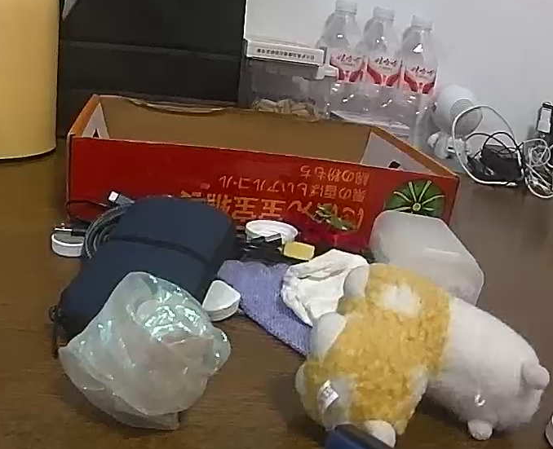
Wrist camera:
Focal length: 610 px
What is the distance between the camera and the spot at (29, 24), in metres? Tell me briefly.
Approximately 0.579 metres.

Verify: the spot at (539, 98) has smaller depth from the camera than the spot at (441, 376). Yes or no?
no

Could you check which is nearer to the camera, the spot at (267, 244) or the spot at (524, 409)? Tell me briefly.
I'd say the spot at (524, 409).

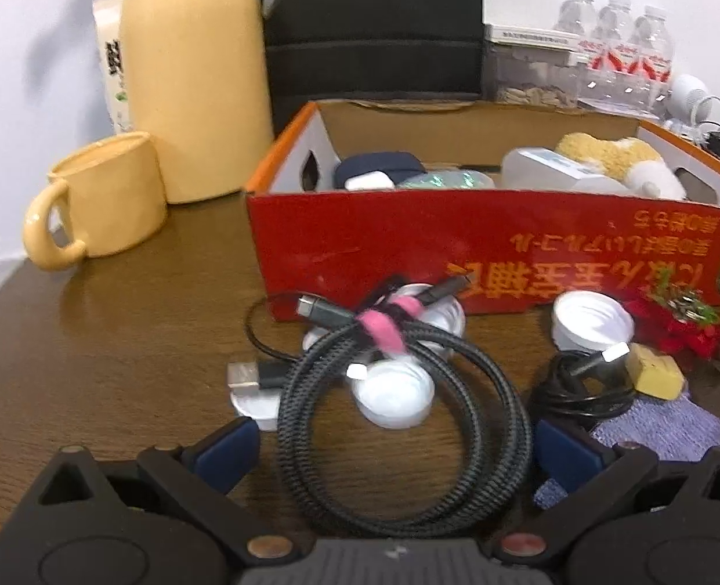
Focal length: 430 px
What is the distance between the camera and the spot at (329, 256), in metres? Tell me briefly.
Approximately 0.193 metres.

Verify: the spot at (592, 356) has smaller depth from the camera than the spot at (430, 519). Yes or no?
no

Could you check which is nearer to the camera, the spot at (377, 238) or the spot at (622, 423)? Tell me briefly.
I'd say the spot at (622, 423).

